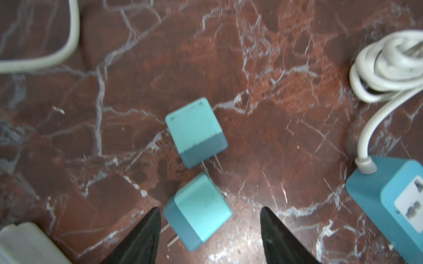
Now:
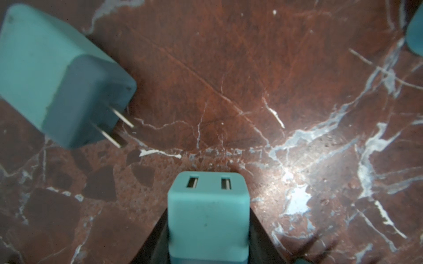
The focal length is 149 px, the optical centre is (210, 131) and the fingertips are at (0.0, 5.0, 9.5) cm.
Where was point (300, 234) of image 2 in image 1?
out of view
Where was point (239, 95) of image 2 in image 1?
[271, 175]
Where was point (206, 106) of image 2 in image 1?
[252, 173]
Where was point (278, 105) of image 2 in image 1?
[287, 189]
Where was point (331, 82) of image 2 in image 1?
[313, 189]
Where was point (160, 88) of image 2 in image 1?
[233, 153]
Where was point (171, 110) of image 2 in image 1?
[234, 166]
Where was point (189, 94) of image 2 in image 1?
[247, 163]
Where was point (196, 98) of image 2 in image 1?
[249, 167]
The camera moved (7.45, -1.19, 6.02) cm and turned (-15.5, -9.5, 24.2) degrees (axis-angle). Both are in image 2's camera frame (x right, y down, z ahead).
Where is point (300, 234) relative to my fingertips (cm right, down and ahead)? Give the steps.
In image 1: out of view, so can't triangulate
Estimated depth ≈ 9.8 cm
Right of the camera ≈ 5.9 cm
Down from the camera ≈ 6.4 cm
Offset = (right, down, depth) - fingertips = (5.9, 6.4, 9.8) - (0.0, 5.0, 9.5) = (5.9, 1.4, 0.3) cm
If I closed now, would that point be between the fingertips? no
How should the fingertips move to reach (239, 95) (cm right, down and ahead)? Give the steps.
In image 1: (271, 175)
Lens distortion: small
With the camera's turn undone = (271, 175) rotated by (15.5, 9.5, -24.2) degrees = (306, 101)
Shift in x = 306 - 239 = 67 px
Pixels from centre = 306 - 210 = 96 px
Depth = (focal length · move right - pixels from centre · move ahead) / shift = (149 · 7.45 - 96 · 6.02) / 67 = (1110.05 - 577.92) / 67 = 532.13 / 67 = 7.9 cm
Right of the camera = (x - centre x) · depth / focal length = (239 - 210) · 7.9 / 149 = 1.5 cm
Down from the camera = (y - centre y) · depth / focal length = (95 - 131) · 7.9 / 149 = -1.9 cm
Offset = (right, down, depth) - fingertips = (1.5, -1.9, 7.9) - (0.0, 5.0, 9.5) = (1.5, -6.9, -1.6) cm
If I closed now, would that point be between the fingertips? no
